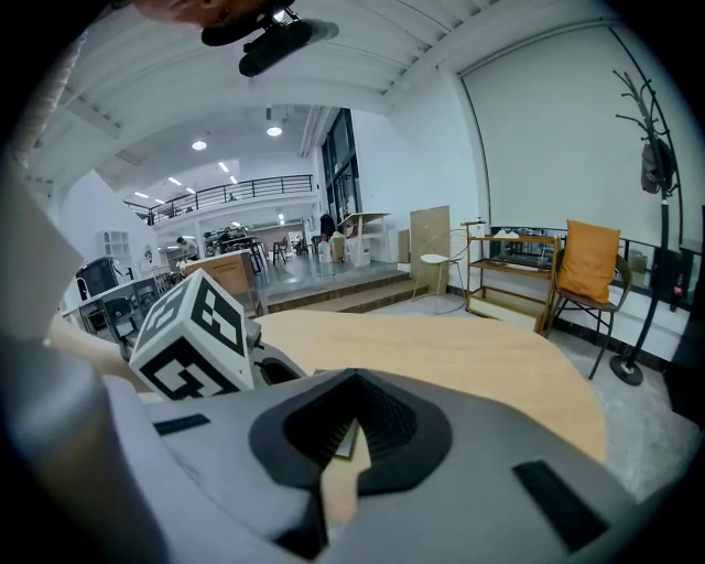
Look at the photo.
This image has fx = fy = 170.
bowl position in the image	not visible
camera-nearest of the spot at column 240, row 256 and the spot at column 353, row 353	spot at column 353, row 353
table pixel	column 463, row 354
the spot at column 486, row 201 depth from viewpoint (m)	1.3
